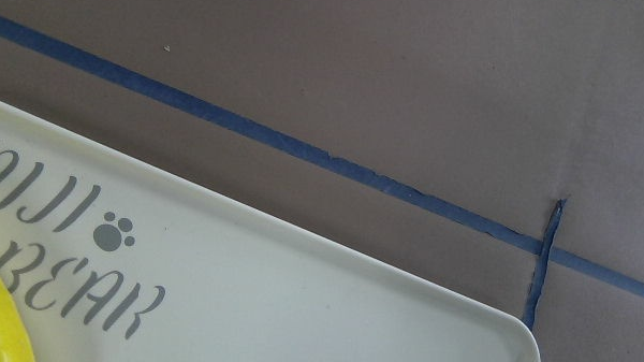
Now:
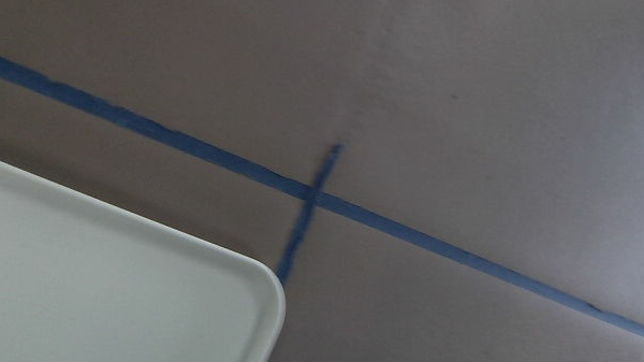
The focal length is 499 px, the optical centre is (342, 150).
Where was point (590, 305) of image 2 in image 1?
out of view
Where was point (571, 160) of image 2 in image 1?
out of view
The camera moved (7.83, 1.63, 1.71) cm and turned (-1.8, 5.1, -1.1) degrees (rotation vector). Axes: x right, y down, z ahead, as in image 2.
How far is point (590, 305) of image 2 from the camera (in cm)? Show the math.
In image 1: out of view, so can't triangulate
Depth by eye ≈ 41.1 cm
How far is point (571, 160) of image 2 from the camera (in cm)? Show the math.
In image 1: out of view, so can't triangulate
Depth by eye ≈ 41.1 cm
